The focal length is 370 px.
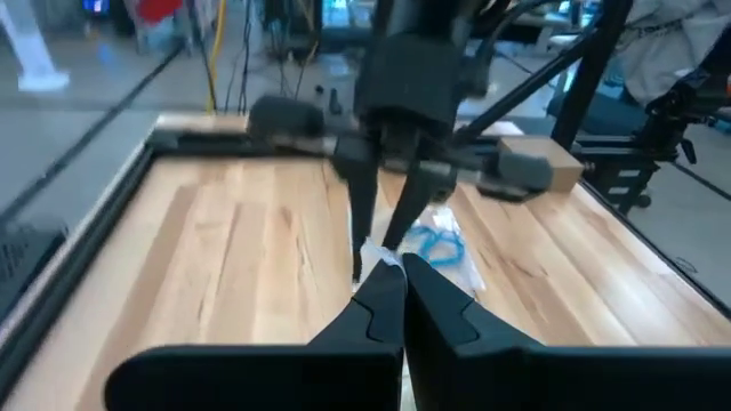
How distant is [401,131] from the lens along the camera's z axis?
0.217m

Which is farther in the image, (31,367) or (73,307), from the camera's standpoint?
(73,307)

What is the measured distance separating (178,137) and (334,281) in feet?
1.332

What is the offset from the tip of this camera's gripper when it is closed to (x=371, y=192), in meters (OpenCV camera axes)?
(-0.008, -0.030, 0.117)

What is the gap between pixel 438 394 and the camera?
6.7 centimetres

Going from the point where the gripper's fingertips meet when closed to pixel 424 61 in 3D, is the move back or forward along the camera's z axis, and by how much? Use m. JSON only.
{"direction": "forward", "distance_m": 0.067}

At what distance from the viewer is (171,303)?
0.380 meters

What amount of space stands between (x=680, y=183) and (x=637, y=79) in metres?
0.834

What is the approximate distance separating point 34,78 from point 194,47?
1.269 metres

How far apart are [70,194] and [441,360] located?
6.981ft

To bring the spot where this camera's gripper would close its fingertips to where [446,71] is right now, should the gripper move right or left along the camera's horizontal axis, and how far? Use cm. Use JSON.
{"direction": "right", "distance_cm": 2.7}

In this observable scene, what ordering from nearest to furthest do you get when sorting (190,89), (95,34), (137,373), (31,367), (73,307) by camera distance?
(137,373) → (31,367) → (73,307) → (190,89) → (95,34)

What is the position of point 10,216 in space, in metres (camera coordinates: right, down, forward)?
(-1.488, 0.028, 1.525)

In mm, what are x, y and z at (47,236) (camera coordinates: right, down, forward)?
(-562, 48, 641)

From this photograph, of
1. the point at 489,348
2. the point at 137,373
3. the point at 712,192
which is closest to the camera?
the point at 137,373

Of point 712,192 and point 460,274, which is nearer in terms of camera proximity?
point 460,274

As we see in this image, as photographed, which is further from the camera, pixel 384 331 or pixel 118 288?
pixel 118 288

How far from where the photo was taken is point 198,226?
18.88 inches

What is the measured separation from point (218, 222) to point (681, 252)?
2.032 m

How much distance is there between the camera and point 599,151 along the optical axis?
737mm

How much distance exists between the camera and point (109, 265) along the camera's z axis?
0.413 m

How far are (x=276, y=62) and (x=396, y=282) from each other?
358.2 centimetres

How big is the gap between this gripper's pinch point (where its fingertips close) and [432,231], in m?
0.409

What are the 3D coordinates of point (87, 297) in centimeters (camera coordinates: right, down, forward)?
(-28.9, 9.0, 37.7)

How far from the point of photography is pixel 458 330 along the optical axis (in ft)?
0.207

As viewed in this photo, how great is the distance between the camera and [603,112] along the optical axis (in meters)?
1.783

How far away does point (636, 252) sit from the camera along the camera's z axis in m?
0.516
